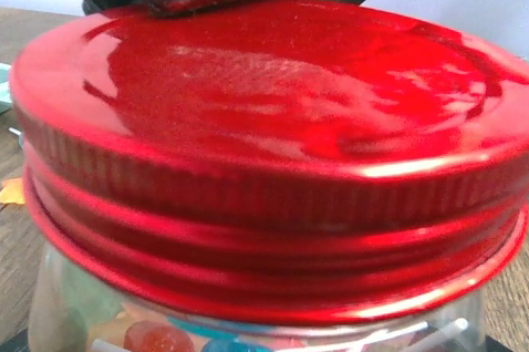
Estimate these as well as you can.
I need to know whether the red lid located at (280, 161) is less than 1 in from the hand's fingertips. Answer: no
